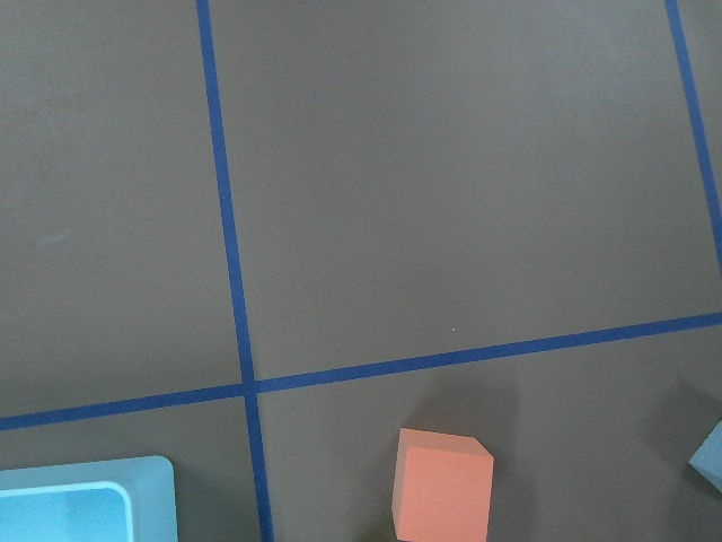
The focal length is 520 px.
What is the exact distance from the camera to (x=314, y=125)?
433 mm

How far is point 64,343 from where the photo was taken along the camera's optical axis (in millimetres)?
415

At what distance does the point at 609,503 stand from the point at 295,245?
0.32 metres

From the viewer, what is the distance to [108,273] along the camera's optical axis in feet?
1.38

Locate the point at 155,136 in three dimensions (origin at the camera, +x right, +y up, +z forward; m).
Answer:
(-0.169, 0.113, 0.430)

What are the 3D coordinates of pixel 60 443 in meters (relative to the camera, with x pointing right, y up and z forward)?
(-0.236, -0.133, 0.409)

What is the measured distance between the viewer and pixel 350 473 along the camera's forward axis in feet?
1.35

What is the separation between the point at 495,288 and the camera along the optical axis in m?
0.43

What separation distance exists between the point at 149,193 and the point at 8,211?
0.377 ft

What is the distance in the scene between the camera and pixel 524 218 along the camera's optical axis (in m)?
0.43

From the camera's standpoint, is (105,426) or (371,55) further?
(371,55)

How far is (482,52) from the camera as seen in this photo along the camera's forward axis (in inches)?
17.35

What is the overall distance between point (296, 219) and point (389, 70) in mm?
148

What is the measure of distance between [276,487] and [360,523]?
7.1 centimetres

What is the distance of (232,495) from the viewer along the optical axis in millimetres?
409

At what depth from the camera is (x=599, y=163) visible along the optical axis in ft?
1.43

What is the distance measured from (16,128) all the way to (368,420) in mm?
374

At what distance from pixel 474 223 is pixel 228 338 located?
8.66 inches

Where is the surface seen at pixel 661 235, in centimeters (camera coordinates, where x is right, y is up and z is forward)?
(24.8, 3.1, 43.2)
